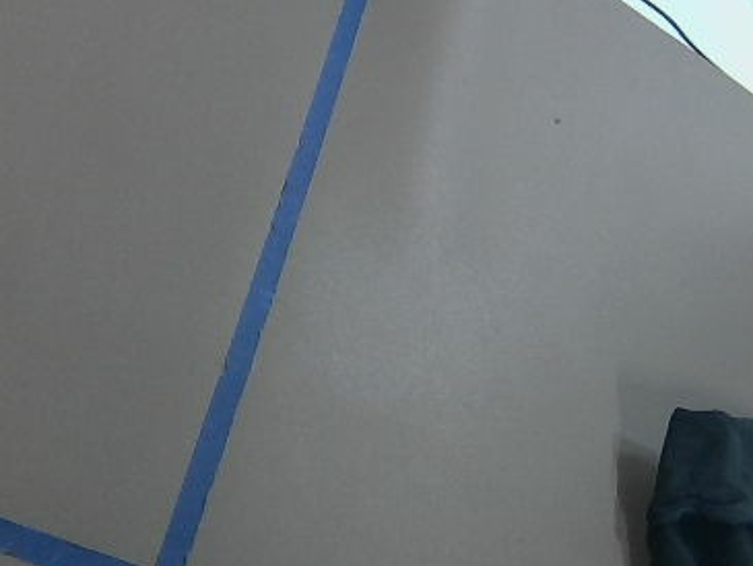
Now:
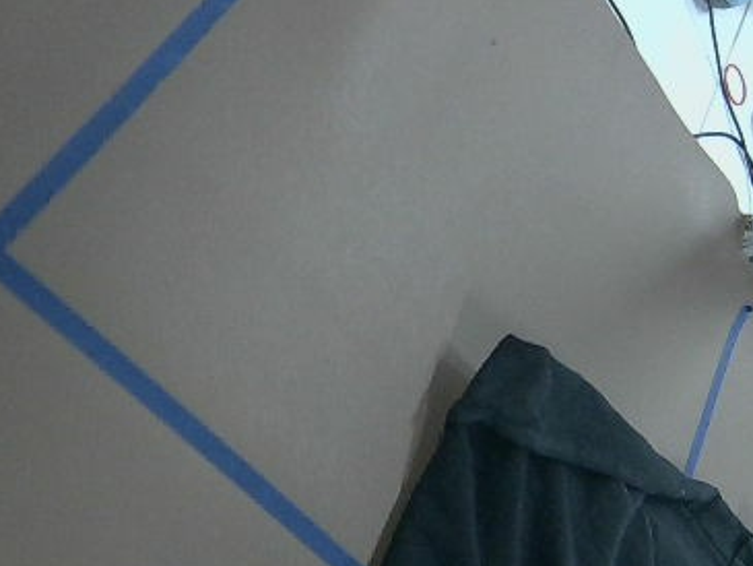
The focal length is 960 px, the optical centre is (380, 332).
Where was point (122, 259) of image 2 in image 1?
[291, 521]
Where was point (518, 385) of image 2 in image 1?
[709, 461]
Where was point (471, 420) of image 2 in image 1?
[675, 517]
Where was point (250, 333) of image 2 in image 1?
[436, 536]
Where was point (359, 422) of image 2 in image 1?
out of view
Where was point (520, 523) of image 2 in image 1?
out of view
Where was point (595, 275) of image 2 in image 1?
[742, 306]
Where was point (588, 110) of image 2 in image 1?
[672, 140]
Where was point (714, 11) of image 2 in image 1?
out of view
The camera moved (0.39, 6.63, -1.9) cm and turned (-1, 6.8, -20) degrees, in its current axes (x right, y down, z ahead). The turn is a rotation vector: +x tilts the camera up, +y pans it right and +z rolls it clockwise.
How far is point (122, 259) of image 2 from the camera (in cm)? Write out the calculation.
Match in image 1: (291, 521)
Lens distortion: small
With the camera's turn undone = (291, 521) rotated by (1, -6.8, 20) degrees = (119, 445)
Disparity in y = 445 - 259 = 186 px
Pixels from centre = 445 - 332 = 113 px
Depth = (focal length * move down - pixels from centre * move ahead) / disparity = (960 * 6.63 - 113 * (-1.9)) / 186 = (6364.8 - (-214.7)) / 186 = 6579.5 / 186 = 35.4 cm
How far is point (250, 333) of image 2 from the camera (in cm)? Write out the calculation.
Match in image 1: (436, 536)
Lens distortion: small
With the camera's turn undone = (436, 536) rotated by (1, -6.8, 20) degrees = (254, 507)
Disparity in y = 507 - 333 = 174 px
Pixels from centre = 507 - 332 = 175 px
Depth = (focal length * move down - pixels from centre * move ahead) / disparity = (960 * 6.63 - 175 * (-1.9)) / 174 = (6364.8 - (-332.5)) / 174 = 6697.3 / 174 = 38.5 cm
